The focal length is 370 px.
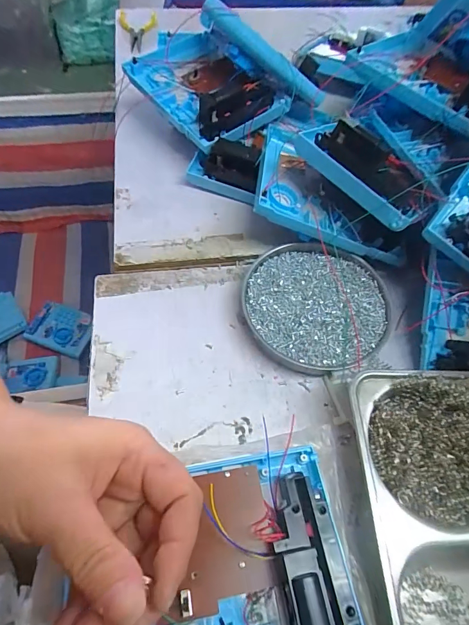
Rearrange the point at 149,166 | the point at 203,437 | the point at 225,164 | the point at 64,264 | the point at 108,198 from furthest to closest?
the point at 64,264
the point at 108,198
the point at 149,166
the point at 225,164
the point at 203,437

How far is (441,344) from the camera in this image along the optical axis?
0.334m

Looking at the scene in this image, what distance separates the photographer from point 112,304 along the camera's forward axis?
36.1 cm

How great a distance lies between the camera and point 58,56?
5.646ft

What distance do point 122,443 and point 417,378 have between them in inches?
8.85

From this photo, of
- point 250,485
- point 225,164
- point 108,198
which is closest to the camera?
point 250,485

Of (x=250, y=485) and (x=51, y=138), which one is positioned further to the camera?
(x=51, y=138)

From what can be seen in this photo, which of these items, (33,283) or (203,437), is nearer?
(203,437)

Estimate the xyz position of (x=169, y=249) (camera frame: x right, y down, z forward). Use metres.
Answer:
(-0.066, -0.064, 0.382)

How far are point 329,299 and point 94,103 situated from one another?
0.915 metres

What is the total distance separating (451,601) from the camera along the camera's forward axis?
24.5 centimetres

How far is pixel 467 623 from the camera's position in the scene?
23.9 centimetres

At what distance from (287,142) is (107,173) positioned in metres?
0.864

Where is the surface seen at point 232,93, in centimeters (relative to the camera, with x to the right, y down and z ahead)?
(-0.2, -24.0, 41.1)

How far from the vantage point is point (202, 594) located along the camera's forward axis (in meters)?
0.216

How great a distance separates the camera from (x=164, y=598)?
15.3 cm

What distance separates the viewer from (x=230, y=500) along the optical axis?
24.2 centimetres

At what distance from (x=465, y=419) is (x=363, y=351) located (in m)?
0.088

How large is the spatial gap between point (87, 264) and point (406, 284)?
3.996 ft

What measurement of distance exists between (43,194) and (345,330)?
45.22 inches

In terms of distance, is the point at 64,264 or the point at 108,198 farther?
the point at 64,264

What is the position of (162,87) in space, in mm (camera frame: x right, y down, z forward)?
(-86, -269, 448)

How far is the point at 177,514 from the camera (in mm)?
170
